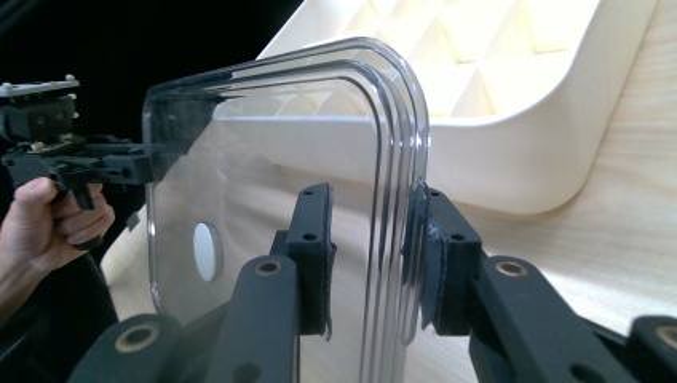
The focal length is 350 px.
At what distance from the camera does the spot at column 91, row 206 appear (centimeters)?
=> 31.9
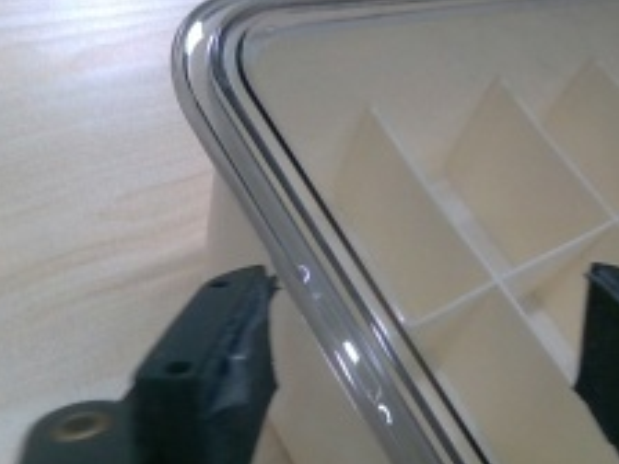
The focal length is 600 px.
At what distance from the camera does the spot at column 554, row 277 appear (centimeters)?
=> 20.2
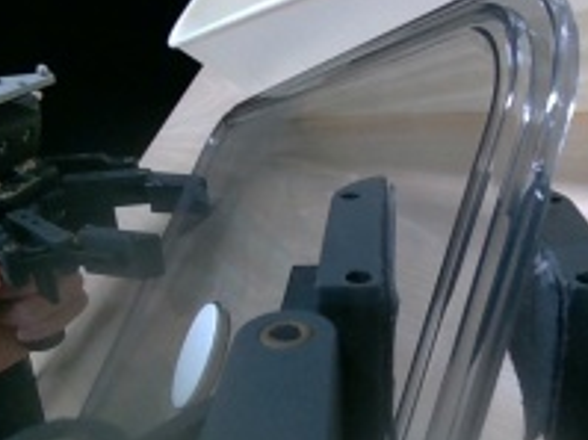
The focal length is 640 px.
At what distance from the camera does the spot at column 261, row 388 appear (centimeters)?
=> 6.4
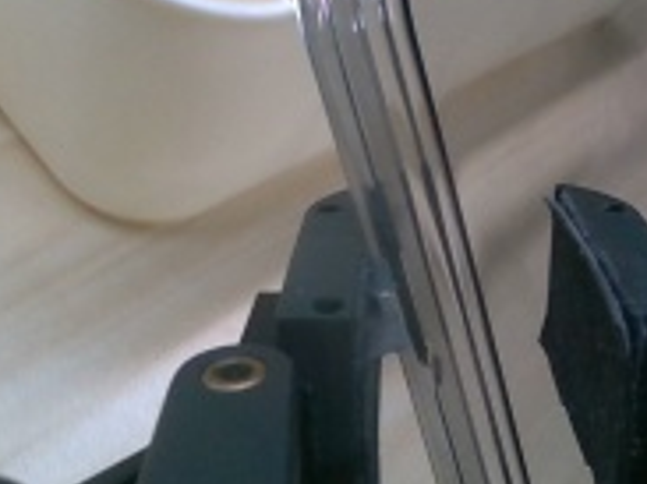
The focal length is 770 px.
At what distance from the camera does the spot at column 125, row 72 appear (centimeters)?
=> 15.0
